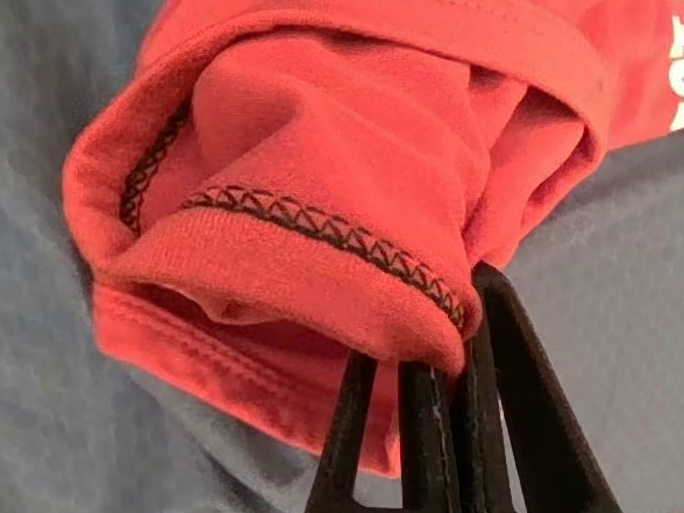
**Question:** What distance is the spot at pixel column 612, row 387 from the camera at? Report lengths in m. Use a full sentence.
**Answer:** The picture puts the spot at pixel column 612, row 387 at a depth of 0.280 meters.

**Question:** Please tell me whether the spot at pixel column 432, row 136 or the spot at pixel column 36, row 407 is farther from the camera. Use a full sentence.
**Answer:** When the spot at pixel column 432, row 136 and the spot at pixel column 36, row 407 are compared by camera distance, the farther is the spot at pixel column 36, row 407.

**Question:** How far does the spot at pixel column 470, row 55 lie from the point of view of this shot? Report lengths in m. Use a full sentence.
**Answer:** Along the camera's viewing axis, the spot at pixel column 470, row 55 is 0.130 meters out.

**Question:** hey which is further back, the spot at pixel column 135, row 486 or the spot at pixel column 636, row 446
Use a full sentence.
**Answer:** Of the spot at pixel column 135, row 486 and the spot at pixel column 636, row 446, the more remote from the camera is the spot at pixel column 636, row 446.

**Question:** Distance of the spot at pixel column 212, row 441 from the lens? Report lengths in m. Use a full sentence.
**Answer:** Relative to the camera, the spot at pixel column 212, row 441 sits at a depth of 0.204 meters.

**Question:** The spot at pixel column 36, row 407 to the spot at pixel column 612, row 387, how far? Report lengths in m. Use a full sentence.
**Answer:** Going straight from the spot at pixel column 36, row 407 to the spot at pixel column 612, row 387 covers 0.199 meters.

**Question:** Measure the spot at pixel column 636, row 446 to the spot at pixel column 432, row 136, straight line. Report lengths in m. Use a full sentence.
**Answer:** The spot at pixel column 636, row 446 and the spot at pixel column 432, row 136 sit about 0.224 meters from each other.

